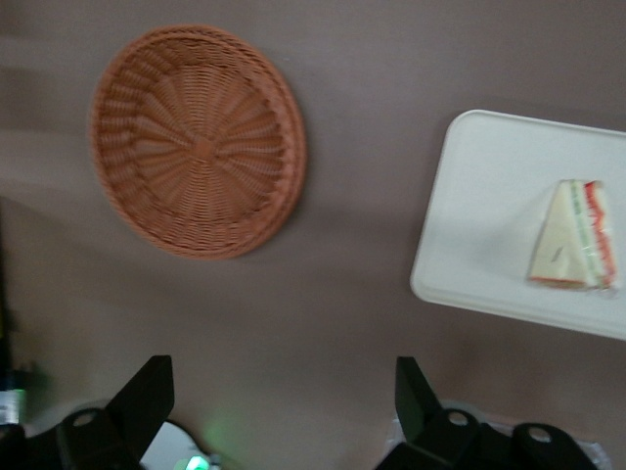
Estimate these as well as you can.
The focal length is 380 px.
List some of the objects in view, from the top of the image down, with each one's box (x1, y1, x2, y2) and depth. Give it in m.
1. brown wicker basket: [91, 25, 306, 259]; 0.525 m
2. white tray: [411, 110, 626, 340]; 0.489 m
3. wrapped sandwich: [529, 180, 617, 290]; 0.499 m

